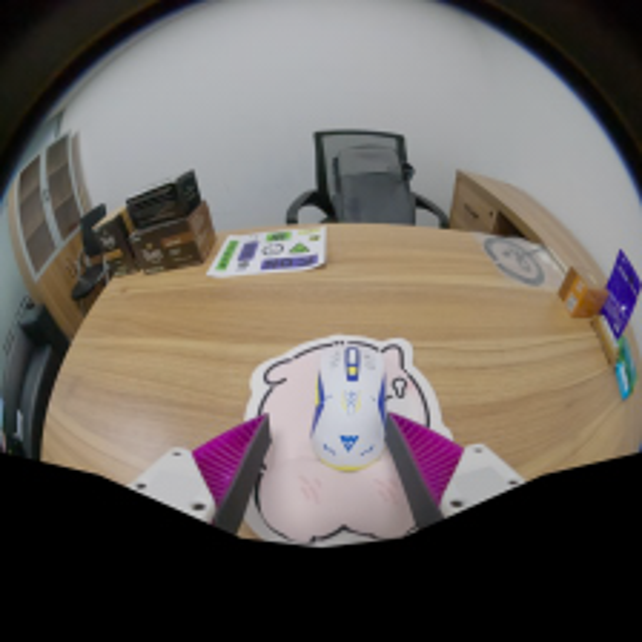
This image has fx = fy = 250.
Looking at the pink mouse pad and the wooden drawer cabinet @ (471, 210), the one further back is the wooden drawer cabinet.
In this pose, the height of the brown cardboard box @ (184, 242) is 9.0 cm.
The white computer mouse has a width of 5.8 cm.
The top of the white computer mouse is 4.1 cm above the tabletop.
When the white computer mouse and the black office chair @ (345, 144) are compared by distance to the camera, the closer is the white computer mouse.
